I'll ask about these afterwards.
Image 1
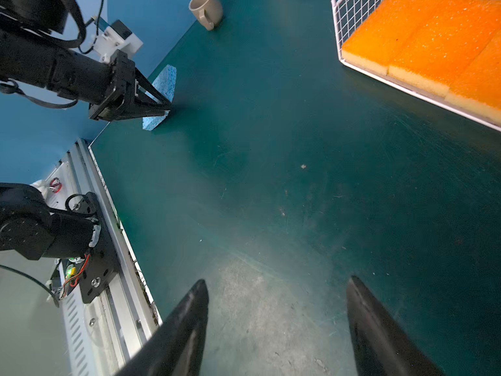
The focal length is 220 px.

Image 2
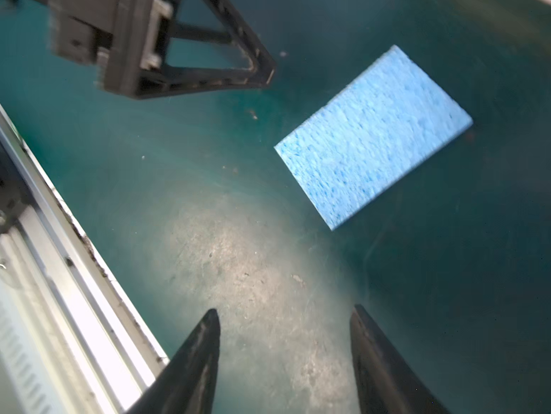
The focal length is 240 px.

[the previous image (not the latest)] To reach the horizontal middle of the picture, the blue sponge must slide right.
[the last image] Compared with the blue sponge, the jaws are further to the left in the image.
